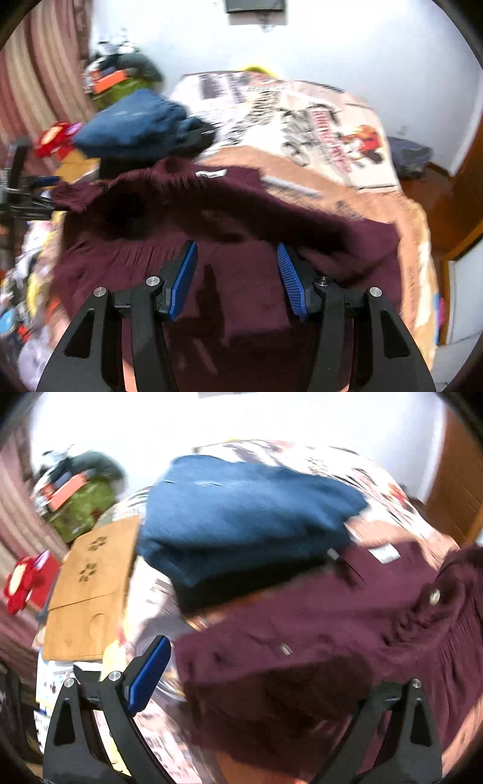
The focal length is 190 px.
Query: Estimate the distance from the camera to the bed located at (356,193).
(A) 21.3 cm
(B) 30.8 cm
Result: B
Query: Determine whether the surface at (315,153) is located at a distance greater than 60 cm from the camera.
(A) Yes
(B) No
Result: B
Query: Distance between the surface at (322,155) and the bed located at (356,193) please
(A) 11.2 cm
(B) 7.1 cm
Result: A
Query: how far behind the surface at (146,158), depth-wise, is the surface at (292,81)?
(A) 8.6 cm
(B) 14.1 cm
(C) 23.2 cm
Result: C
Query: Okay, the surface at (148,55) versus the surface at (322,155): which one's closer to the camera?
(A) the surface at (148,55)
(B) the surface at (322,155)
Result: B
